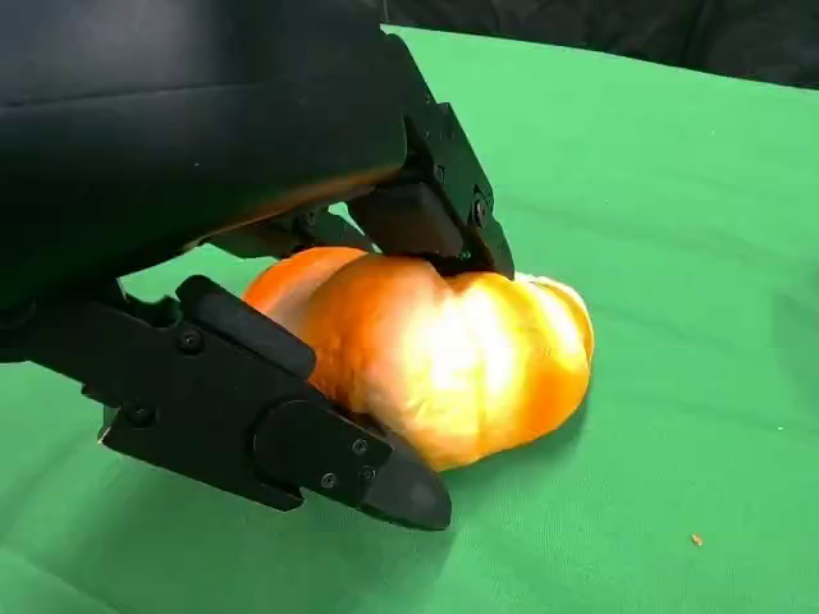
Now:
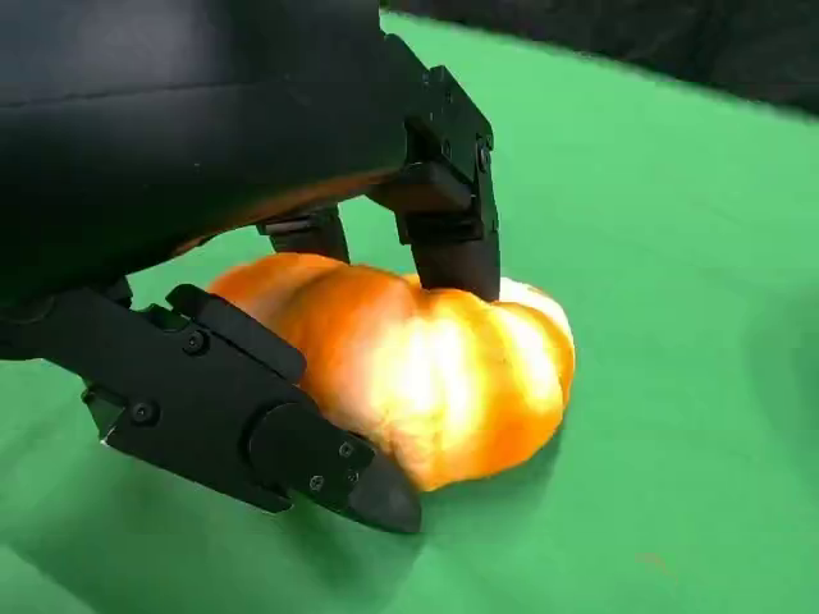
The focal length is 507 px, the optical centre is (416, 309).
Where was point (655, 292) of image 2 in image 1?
[664, 274]
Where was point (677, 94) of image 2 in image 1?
[673, 78]
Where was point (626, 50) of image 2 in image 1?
[619, 42]
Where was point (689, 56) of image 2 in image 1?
[683, 43]
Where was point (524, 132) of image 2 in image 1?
[520, 127]
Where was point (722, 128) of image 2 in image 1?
[721, 109]
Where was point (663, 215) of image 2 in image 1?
[667, 198]
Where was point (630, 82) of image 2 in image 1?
[624, 71]
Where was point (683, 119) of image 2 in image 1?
[681, 103]
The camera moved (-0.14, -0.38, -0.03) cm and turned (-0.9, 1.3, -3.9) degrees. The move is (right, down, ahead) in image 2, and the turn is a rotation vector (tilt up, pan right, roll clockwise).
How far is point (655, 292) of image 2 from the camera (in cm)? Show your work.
In image 1: (664, 274)
Lens distortion: small
With the camera's turn undone = (664, 274) rotated by (0.9, -1.3, 3.9) degrees = (652, 283)
Shift in y = 283 − 292 = -9 px, too small to triangulate
Estimated depth ≈ 21.5 cm
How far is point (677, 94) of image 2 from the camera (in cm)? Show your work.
In image 1: (673, 78)
Lens distortion: small
With the camera's turn undone = (673, 78) rotated by (0.9, -1.3, 3.9) degrees = (676, 89)
Shift in y = 89 − 94 = -5 px, too small to triangulate
Estimated depth ≈ 40.8 cm
